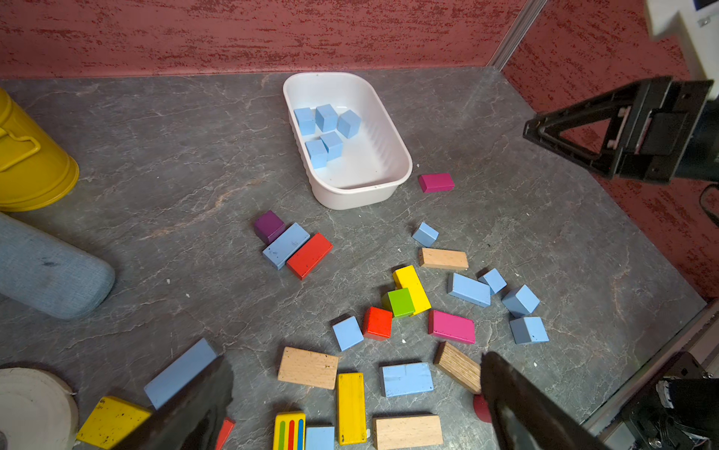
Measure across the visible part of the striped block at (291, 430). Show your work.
Physical size ≈ 2.8 cm
Edges: (274, 430), (304, 431)
Size in pixels = sqrt((304 - 274)^2 + (431 - 430)^2) = 30 px
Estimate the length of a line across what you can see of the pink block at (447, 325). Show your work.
Physical size ≈ 6.5 cm
Edges: (429, 321), (475, 332)
Size in pixels = sqrt((475 - 429)^2 + (332 - 321)^2) = 47 px
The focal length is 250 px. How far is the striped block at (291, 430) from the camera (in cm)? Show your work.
Distance = focal length * physical size / size in pixels = 250 * 2.8 / 30 = 23.3 cm
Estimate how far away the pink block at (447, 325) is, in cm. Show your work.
Distance = focal length * physical size / size in pixels = 250 * 6.5 / 47 = 34.6 cm
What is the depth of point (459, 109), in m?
0.614
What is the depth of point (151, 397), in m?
0.239
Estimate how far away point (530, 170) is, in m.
0.564
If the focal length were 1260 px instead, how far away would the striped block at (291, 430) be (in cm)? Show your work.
Distance = focal length * physical size / size in pixels = 1260 * 2.8 / 30 = 117.6 cm
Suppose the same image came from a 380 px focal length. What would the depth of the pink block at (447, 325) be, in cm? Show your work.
Distance = focal length * physical size / size in pixels = 380 * 6.5 / 47 = 52.6 cm
